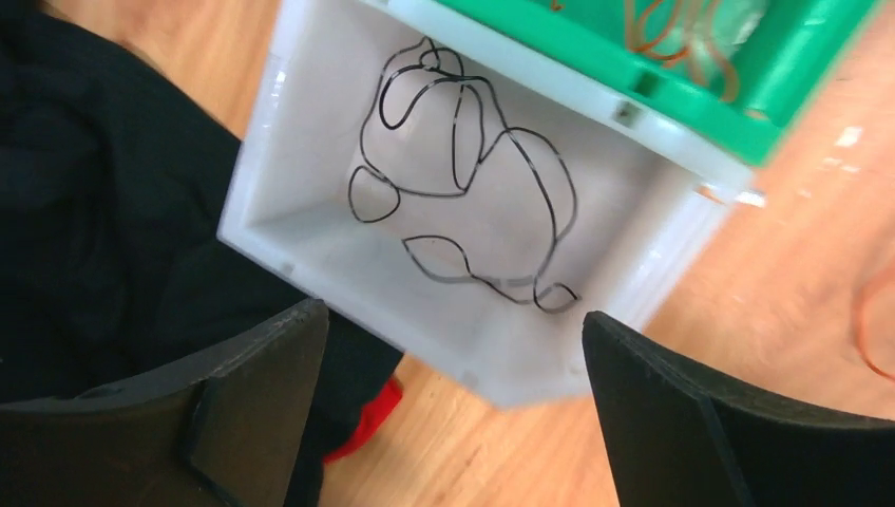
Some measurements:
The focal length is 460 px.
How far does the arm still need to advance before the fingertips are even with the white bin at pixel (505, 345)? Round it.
2 centimetres.
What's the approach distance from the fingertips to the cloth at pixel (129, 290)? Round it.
9 centimetres.
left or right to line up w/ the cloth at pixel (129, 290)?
Left.
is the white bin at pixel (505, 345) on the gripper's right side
Yes.
